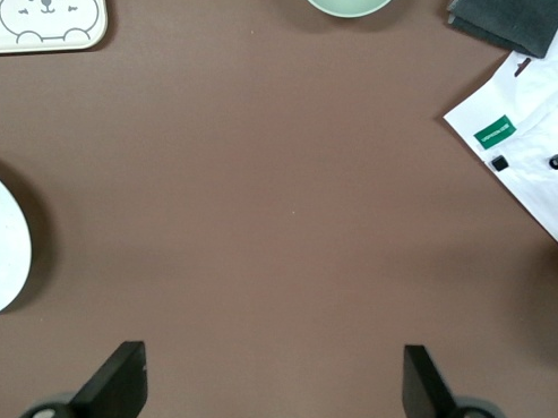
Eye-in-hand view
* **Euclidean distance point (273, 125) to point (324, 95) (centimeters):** 6.8
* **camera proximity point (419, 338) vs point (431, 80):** point (431, 80)
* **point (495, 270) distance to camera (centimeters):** 53.1
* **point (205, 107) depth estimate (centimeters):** 51.7
